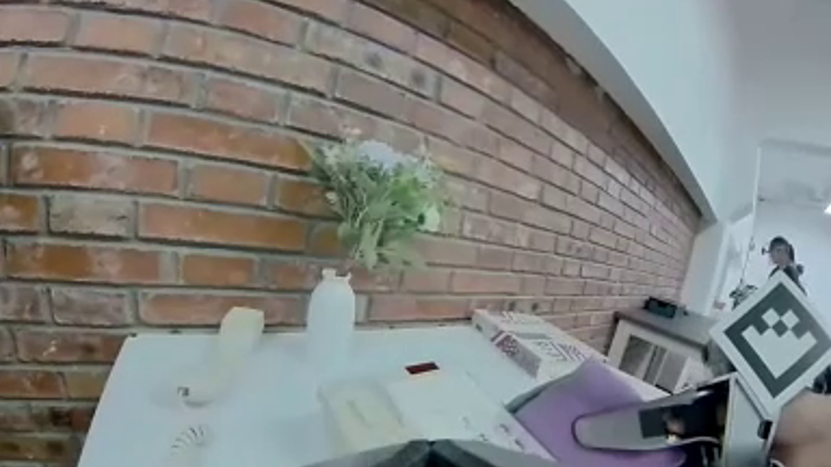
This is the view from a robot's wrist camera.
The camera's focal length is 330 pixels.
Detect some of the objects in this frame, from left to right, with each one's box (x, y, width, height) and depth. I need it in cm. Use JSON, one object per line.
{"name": "cream plastic object", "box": [177, 307, 87, 97], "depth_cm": 38.4}
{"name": "white vase", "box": [305, 268, 50, 97], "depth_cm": 40.2}
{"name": "green flower bouquet", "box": [309, 138, 137, 134], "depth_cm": 40.7}
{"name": "cream plastic object", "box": [320, 381, 100, 73], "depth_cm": 24.3}
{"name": "white box", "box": [472, 309, 130, 74], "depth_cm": 54.6}

